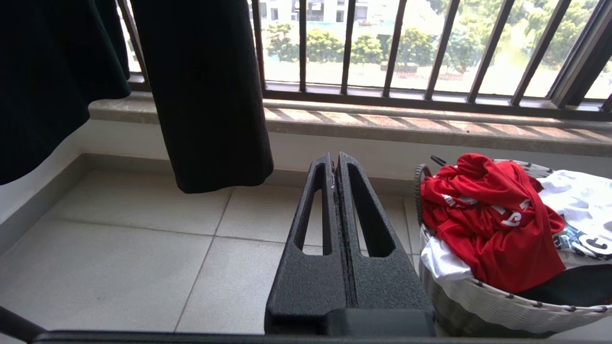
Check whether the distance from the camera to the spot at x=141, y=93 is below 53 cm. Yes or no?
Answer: No.
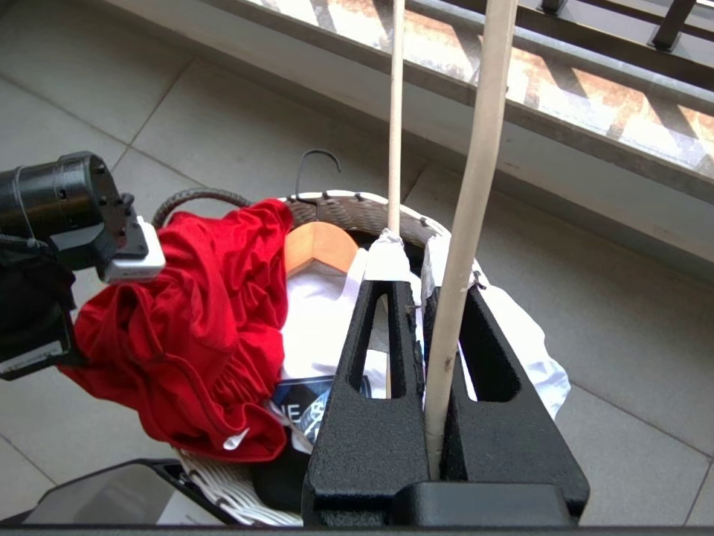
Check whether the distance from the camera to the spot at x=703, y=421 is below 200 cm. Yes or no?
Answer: Yes.
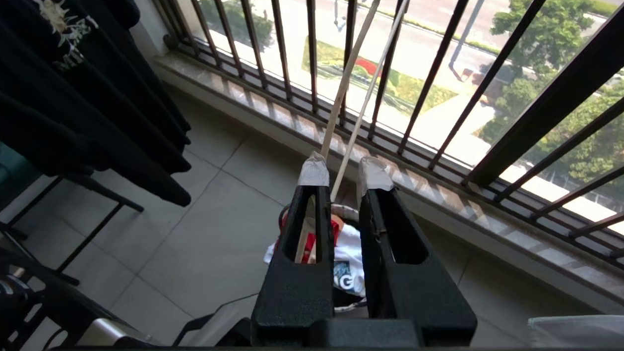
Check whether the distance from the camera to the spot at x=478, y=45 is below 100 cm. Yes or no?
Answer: Yes.
